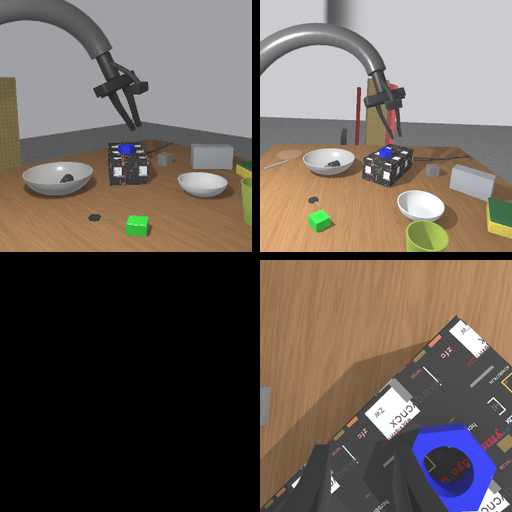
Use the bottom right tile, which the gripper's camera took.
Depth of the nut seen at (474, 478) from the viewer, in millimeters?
approximately 140 millimeters
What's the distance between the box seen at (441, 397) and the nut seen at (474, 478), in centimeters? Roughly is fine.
approximately 4 centimeters
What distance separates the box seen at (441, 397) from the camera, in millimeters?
approximately 162 millimeters
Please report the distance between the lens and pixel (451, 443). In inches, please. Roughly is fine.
approximately 6 inches
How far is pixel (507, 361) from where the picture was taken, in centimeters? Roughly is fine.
approximately 22 centimeters
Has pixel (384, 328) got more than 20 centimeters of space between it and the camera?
yes
